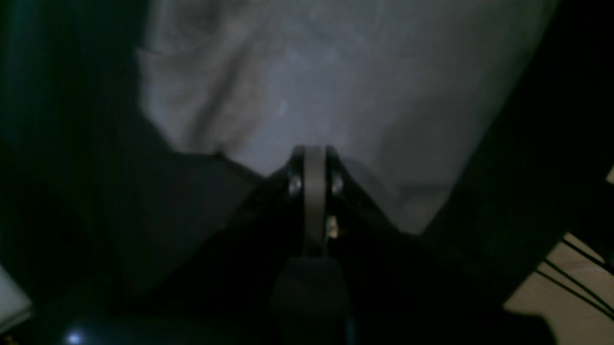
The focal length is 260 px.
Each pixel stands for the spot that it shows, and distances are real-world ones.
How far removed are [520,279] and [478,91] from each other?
0.125m

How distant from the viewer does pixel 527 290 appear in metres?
0.170

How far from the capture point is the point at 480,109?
145 mm

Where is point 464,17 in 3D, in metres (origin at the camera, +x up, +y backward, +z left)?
(0.082, -0.133, -0.078)

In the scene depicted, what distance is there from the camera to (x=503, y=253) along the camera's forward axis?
16.5 cm

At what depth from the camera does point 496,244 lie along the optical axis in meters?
0.165

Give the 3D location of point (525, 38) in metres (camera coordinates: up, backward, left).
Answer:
(0.069, -0.129, -0.108)

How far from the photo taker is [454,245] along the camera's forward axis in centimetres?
17.3

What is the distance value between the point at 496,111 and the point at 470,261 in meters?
0.097

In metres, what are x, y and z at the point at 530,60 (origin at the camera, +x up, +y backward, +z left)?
(0.059, -0.132, -0.112)

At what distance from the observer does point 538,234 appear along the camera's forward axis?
0.156m

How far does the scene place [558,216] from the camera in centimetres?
15.0

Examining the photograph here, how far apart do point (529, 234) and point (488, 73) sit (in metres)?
0.100

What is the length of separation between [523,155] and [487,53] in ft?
0.197

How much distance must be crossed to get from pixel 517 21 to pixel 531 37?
0.036 feet

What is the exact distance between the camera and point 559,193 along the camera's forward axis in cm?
14.6

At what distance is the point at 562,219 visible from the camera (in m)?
0.150
